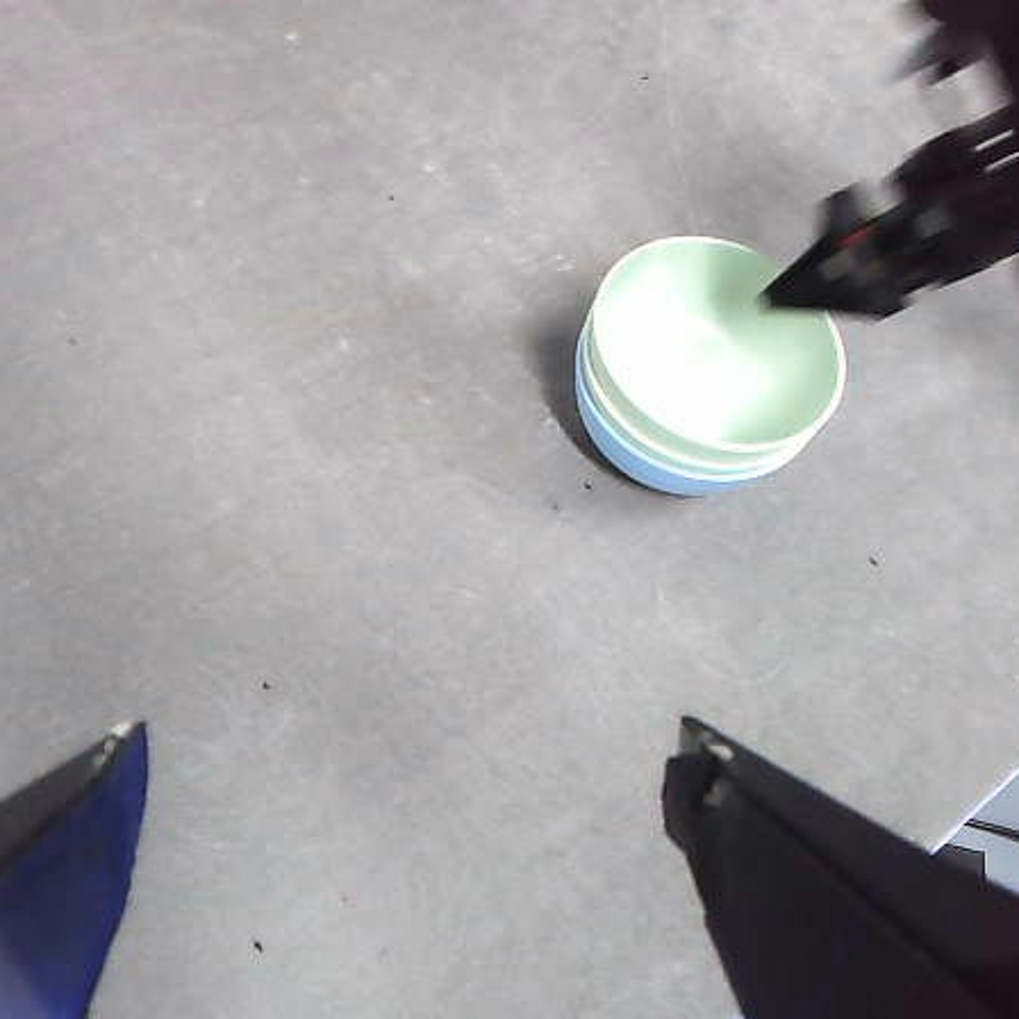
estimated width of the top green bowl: 13.9cm
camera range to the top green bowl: 58.5cm
